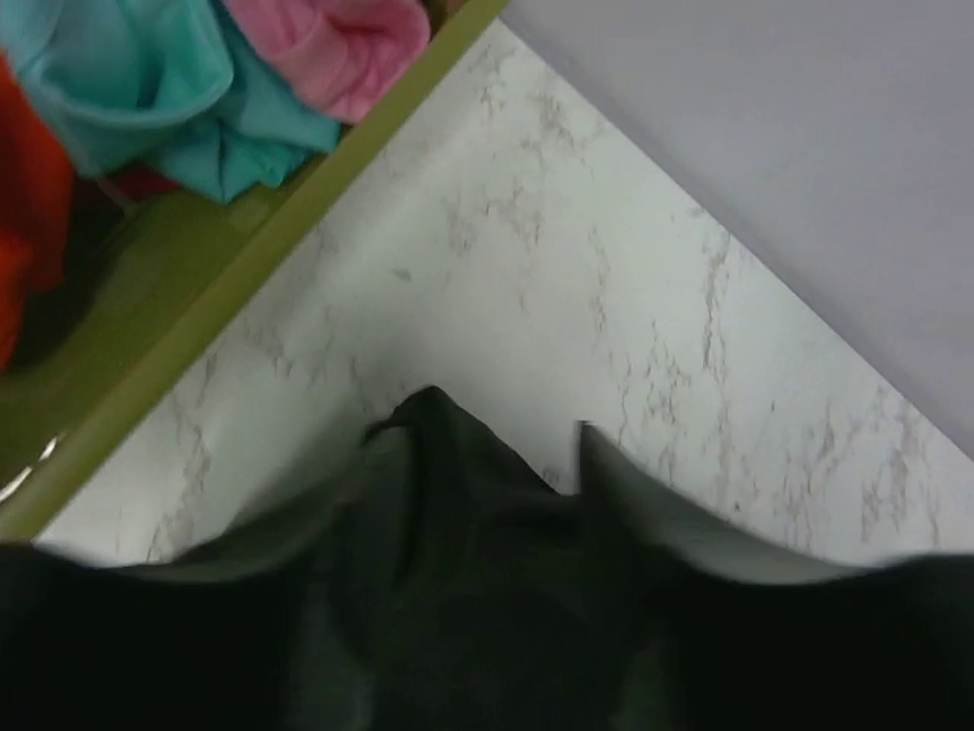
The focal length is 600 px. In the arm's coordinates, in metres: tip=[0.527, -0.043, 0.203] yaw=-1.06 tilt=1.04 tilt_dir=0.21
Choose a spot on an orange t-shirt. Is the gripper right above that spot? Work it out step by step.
Orange t-shirt: pixel (35, 166)
Where the gripper would land: (336, 432)
Error right in the picture ≈ -0.117 m
Error up in the picture ≈ 0.090 m
Picture right, in the arm's axes = (cos(yaw), sin(yaw)) = (cos(-1.06), sin(-1.06)) = (0.489, -0.872)
Picture up, in the arm's axes = (-sin(yaw), cos(yaw)) = (0.872, 0.489)
Move = error right × picture right + error up × picture up = -0.117 × (0.489, -0.872) + 0.090 × (0.872, 0.489) = (0.021, 0.146) m
Target = tip + move = (0.527, -0.043) + (0.021, 0.146) = (0.548, 0.103) m
Length of the move = √(0.021² + 0.146²) = 0.148 m
Lined up (within 0.02 m)? 0.148 ≥ 0.02, so no
